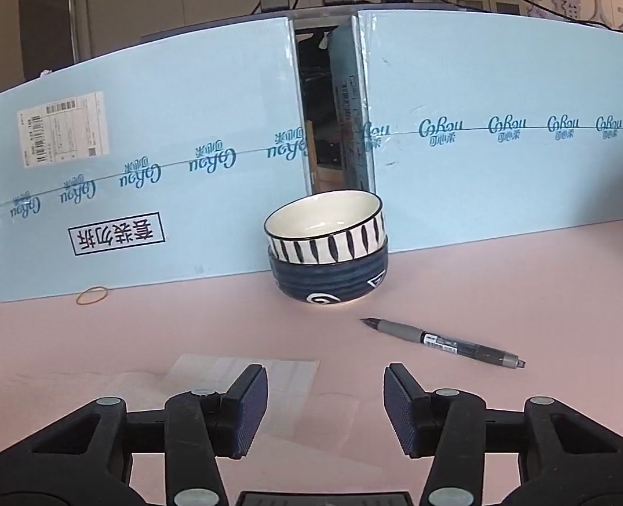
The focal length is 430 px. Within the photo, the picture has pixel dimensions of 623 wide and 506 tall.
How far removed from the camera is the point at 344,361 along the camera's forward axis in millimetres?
312

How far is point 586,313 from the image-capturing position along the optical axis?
1.034 ft

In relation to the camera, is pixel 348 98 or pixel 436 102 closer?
pixel 436 102

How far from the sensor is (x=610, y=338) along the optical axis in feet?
0.906

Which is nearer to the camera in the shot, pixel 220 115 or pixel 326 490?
pixel 326 490

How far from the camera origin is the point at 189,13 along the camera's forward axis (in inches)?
140.69

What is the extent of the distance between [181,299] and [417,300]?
0.804ft

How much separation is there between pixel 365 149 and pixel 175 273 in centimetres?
26.1

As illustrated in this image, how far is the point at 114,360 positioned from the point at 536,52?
0.564m

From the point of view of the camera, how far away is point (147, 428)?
0.270 feet

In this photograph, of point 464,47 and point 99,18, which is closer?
point 464,47

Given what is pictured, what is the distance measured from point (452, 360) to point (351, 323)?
9.9cm

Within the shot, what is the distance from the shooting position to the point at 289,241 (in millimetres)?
364

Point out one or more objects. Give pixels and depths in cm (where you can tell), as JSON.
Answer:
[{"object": "tan rubber band", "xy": [93, 295]}, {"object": "grey pen", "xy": [443, 342], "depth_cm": 30.4}]

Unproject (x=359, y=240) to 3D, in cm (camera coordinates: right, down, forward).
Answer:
(4.0, -1.0, 36.2)

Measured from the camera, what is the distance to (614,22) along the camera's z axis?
11.834 ft

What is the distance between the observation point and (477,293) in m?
0.380

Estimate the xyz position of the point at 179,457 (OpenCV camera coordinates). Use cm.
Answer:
(-2.3, 3.4, 6.5)
